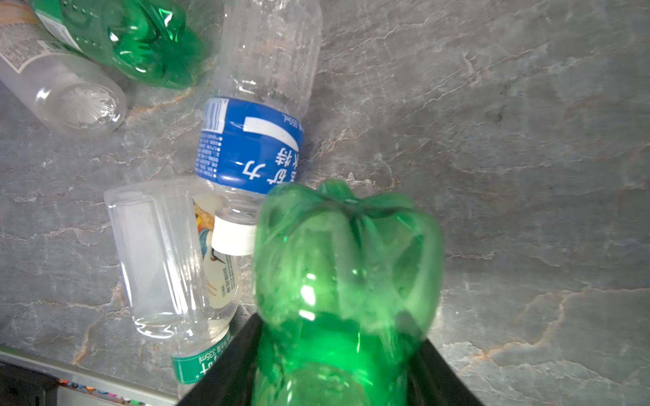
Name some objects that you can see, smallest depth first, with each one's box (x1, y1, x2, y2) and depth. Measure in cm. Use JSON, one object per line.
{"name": "clear plastic bottle", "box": [196, 0, 322, 255], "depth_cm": 12.8}
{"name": "clear plastic bottle", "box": [105, 176, 240, 397], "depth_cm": 14.3}

